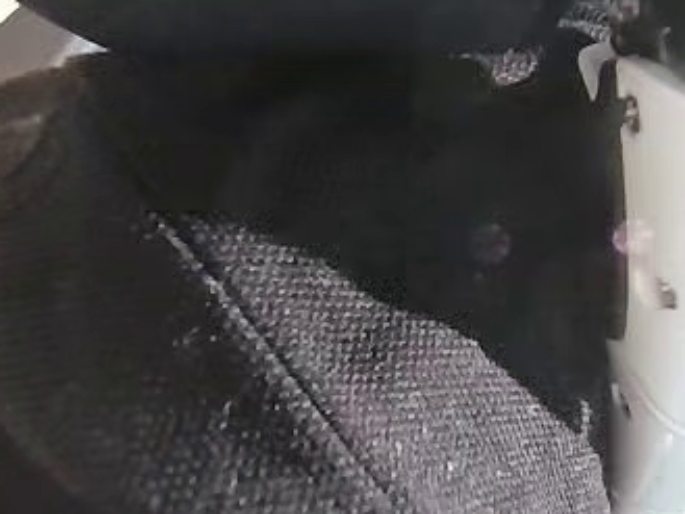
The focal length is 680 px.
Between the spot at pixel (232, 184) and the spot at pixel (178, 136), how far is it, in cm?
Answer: 0.7 centimetres
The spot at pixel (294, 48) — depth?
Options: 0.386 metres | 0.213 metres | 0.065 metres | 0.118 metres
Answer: 0.065 metres
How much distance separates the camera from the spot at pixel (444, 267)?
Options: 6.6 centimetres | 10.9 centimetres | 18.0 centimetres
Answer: 6.6 centimetres
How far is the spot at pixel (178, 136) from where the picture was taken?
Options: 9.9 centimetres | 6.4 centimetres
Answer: 6.4 centimetres
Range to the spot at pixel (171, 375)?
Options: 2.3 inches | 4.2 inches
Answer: 2.3 inches
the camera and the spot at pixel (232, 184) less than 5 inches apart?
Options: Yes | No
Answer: Yes
